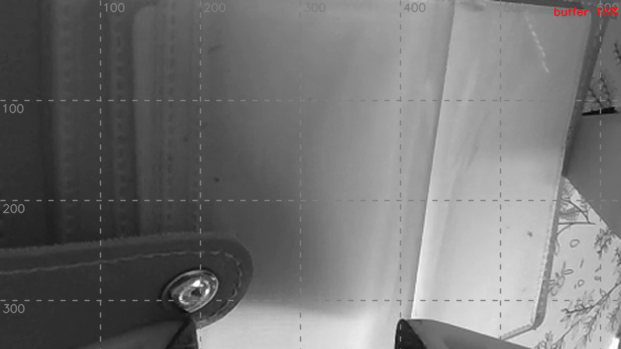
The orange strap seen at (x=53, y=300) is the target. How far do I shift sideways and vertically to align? Left: 3.5 cm, up: 2.0 cm.
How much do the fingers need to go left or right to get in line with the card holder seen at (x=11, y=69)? Left: 3.9 cm.
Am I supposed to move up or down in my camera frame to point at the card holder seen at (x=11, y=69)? Up.
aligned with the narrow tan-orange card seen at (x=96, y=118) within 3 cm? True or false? False.
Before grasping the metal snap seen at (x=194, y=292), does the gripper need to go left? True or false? True.
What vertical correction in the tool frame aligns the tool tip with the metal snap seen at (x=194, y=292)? Up: 1.4 cm.
